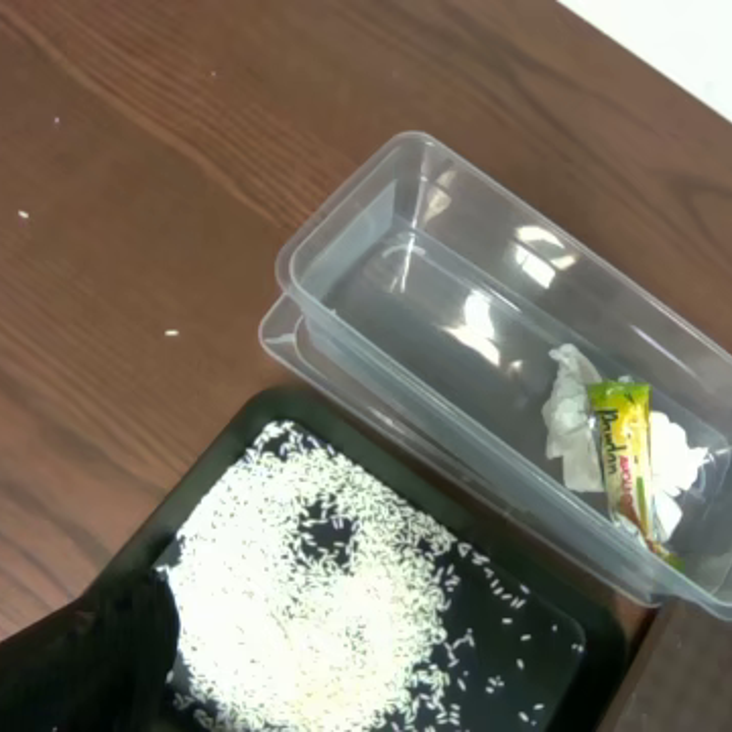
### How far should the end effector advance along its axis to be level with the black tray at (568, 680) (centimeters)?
roughly 21.1 cm

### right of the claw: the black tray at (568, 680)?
yes

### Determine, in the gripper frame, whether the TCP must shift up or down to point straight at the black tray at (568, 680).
down

